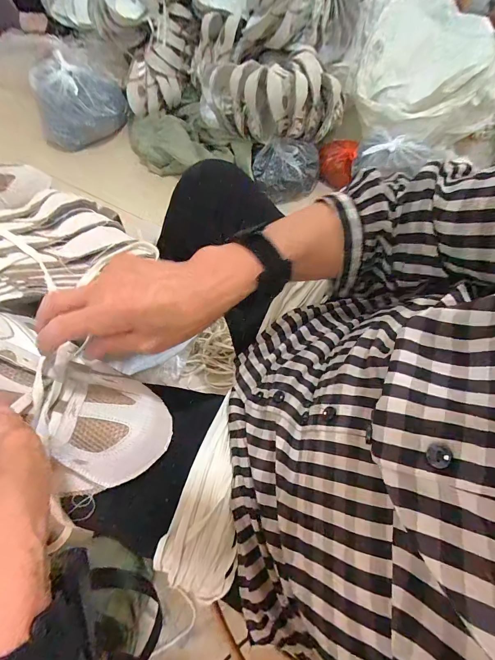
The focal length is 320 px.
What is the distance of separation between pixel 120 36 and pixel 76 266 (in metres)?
1.132

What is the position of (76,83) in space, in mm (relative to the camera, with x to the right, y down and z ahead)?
(-570, -818, 1079)

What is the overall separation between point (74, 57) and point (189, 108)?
1.334ft

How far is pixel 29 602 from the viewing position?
0.516 ft

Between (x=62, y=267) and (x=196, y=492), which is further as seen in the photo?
(x=62, y=267)

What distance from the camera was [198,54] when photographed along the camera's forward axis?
1095mm

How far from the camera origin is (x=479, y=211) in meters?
0.227

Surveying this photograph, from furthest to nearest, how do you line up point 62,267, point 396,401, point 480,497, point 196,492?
point 62,267, point 196,492, point 396,401, point 480,497

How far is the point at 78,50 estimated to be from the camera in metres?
1.140

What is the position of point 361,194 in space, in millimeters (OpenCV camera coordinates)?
(101, -120, 289)

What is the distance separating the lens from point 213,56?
108.0cm

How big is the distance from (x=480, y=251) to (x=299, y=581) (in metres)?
0.264

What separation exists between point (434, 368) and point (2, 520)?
0.822 ft

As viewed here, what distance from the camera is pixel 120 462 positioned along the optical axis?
275mm

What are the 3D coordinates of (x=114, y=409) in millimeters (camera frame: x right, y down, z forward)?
(-117, 71, 287)

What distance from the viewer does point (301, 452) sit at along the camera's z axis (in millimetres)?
261

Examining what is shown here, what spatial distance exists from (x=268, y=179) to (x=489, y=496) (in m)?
1.024

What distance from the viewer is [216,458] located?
316 mm

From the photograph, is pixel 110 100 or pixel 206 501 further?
pixel 110 100

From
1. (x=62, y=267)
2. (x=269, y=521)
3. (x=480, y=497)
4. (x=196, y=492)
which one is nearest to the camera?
(x=480, y=497)

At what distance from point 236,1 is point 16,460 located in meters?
1.246

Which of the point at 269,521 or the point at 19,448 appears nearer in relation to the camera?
the point at 19,448

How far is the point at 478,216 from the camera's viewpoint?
0.745 feet
